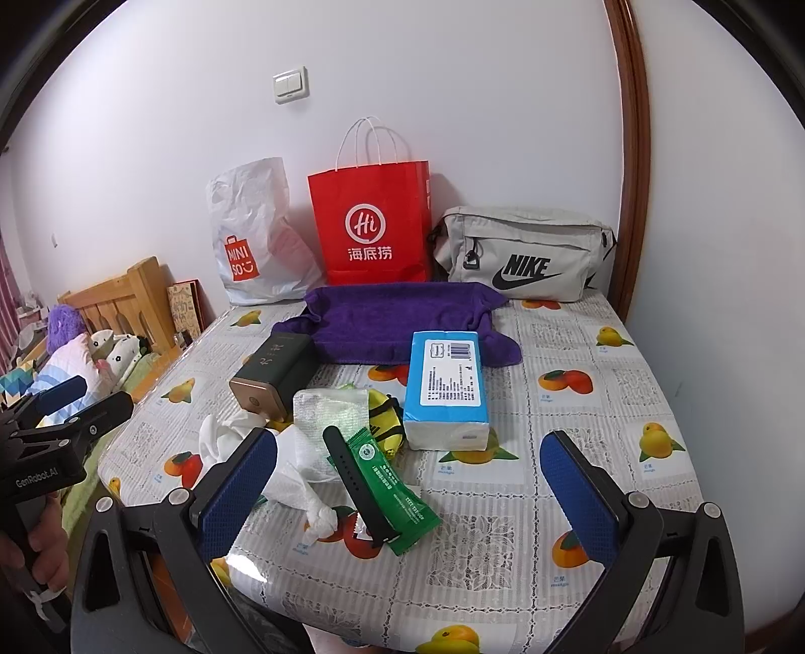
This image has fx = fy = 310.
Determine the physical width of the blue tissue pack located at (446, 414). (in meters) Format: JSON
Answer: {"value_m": 0.085}
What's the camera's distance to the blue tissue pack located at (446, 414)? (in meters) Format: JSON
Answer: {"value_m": 0.308}
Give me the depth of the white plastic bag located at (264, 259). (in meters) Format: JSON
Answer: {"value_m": 0.574}
